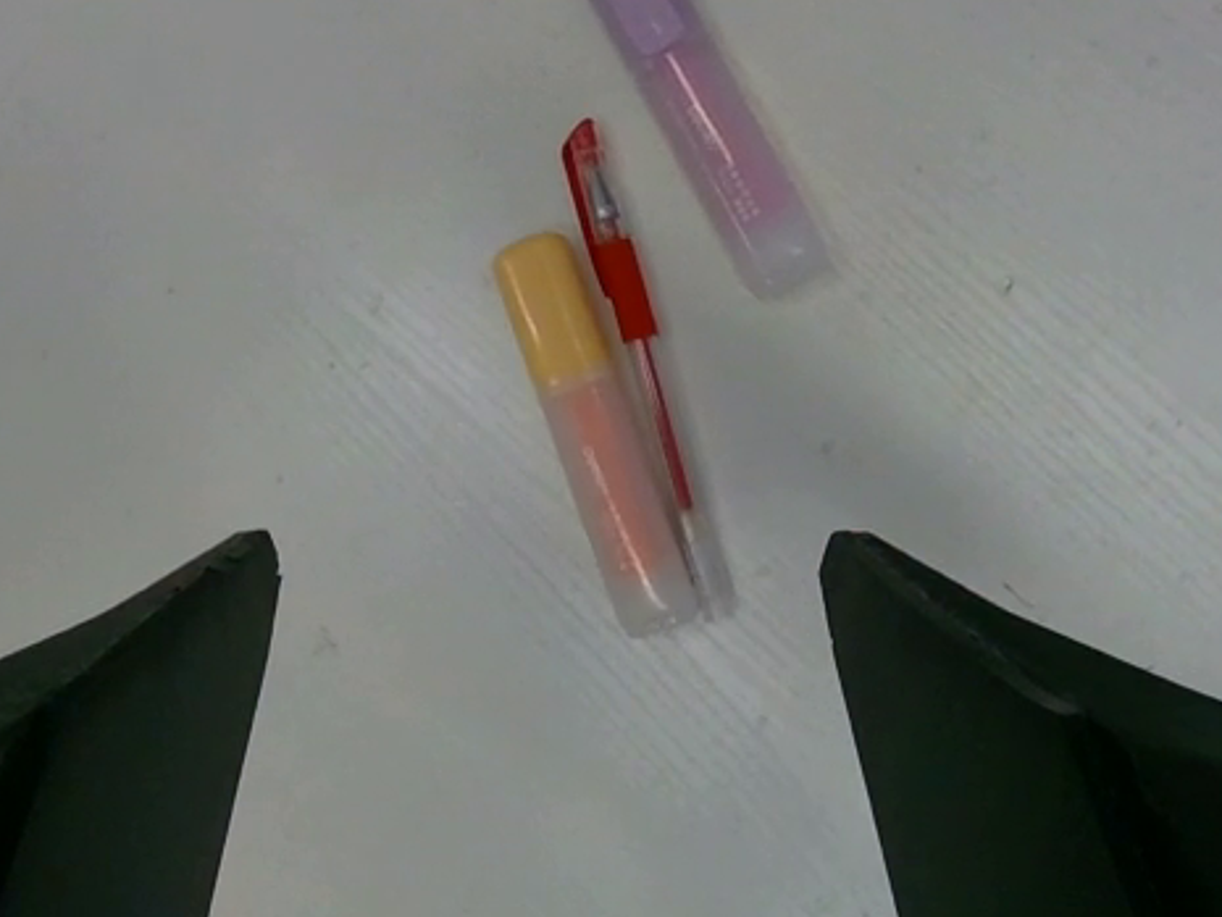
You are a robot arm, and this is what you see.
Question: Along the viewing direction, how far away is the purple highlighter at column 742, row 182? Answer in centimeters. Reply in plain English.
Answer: In this image, the depth of the purple highlighter at column 742, row 182 is roughly 28.0 cm.

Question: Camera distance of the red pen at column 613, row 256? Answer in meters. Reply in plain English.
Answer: The red pen at column 613, row 256 lies at roughly 0.294 m from the camera.

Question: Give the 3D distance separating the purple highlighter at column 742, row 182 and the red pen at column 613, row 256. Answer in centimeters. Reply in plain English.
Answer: The purple highlighter at column 742, row 182 and the red pen at column 613, row 256 are 4.1 cm apart.

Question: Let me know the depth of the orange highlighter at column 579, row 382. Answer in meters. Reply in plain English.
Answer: The orange highlighter at column 579, row 382 sits 0.290 m from the camera.

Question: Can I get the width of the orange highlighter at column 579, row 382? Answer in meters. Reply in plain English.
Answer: Measured across, the orange highlighter at column 579, row 382 comes to 0.023 m.

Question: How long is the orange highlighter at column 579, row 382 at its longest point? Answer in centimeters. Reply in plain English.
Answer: Tip to tip, the orange highlighter at column 579, row 382 measures about 11.5 cm.

